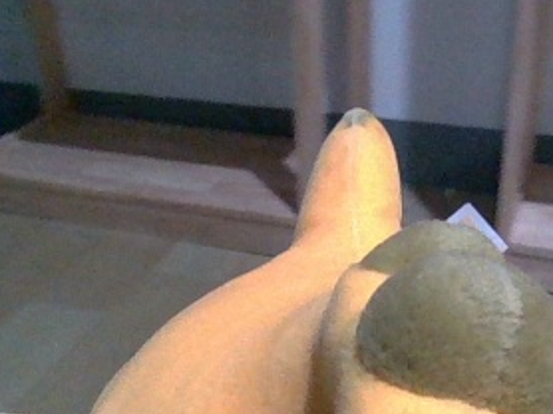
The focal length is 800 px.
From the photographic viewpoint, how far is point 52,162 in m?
1.403

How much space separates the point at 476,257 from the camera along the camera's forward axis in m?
0.079

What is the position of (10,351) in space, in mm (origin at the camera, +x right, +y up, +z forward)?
(-332, -183, 1014)

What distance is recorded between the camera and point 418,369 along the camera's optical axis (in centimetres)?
7.1

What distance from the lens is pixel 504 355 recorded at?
0.070 metres

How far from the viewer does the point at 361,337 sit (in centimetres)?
7.7

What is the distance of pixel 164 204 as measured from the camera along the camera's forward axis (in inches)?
49.44

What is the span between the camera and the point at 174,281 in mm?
1133

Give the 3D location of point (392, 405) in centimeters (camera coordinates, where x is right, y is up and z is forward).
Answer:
(1.1, -1.8, 7.2)

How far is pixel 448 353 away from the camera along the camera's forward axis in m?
0.070

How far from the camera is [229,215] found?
1221mm

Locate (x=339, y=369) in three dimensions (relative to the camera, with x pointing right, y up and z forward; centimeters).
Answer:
(0.7, -1.7, 8.1)
